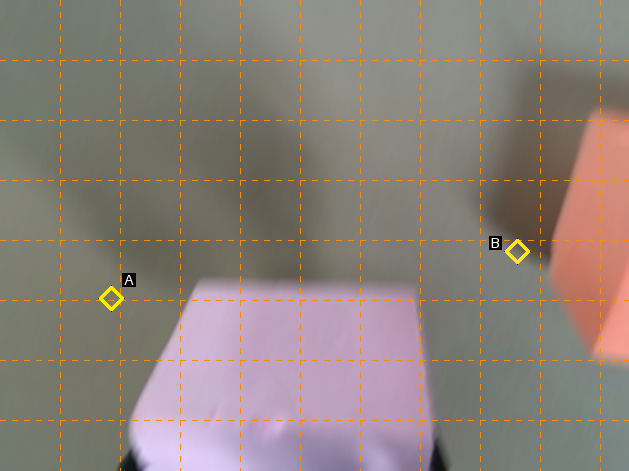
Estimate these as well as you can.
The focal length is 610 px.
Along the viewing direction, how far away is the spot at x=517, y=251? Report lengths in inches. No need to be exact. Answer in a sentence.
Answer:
From the viewpoint of this photo, the spot at x=517, y=251 is 9 inches away.
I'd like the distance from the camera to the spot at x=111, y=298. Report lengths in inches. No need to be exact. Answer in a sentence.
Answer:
Along the camera's viewing axis, the spot at x=111, y=298 is 10 inches out.
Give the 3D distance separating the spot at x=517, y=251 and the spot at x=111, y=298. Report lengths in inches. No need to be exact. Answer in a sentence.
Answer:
The direct distance between the spot at x=517, y=251 and the spot at x=111, y=298 works out to 6 inches.
